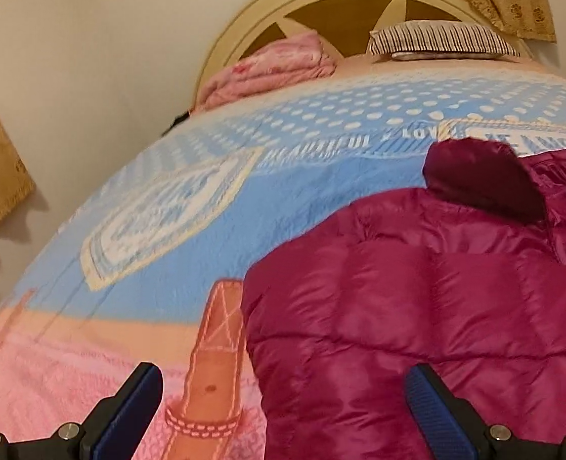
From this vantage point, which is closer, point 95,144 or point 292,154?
point 292,154

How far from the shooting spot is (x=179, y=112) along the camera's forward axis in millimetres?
1842

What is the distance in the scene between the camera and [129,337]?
0.835 feet

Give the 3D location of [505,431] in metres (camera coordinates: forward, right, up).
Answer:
(0.054, 0.060, -0.050)

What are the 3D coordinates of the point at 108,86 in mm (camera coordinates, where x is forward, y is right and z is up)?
(1671, -1129, 995)

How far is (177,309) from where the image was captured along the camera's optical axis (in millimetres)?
265

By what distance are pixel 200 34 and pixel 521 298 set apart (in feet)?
6.29

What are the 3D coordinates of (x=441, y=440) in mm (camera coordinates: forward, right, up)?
(66, 47, -59)

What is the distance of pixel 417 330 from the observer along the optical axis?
0.12m

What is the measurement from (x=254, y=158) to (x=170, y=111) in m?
1.65

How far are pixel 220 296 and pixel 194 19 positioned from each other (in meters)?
1.82

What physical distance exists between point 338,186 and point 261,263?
165 mm

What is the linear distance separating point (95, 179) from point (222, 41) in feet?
3.50

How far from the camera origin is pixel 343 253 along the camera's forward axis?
0.20m

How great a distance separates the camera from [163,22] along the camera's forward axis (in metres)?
1.49

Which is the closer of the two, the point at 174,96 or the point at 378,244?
the point at 378,244

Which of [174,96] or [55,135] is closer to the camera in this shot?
[55,135]

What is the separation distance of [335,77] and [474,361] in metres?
1.11

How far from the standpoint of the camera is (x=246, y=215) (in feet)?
1.17

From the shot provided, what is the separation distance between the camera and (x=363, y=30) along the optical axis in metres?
1.29

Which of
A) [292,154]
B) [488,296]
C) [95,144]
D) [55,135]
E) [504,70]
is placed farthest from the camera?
[95,144]

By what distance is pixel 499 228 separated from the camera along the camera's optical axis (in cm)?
18.0

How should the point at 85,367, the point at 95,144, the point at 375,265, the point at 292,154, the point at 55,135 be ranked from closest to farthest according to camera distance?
1. the point at 375,265
2. the point at 85,367
3. the point at 292,154
4. the point at 55,135
5. the point at 95,144
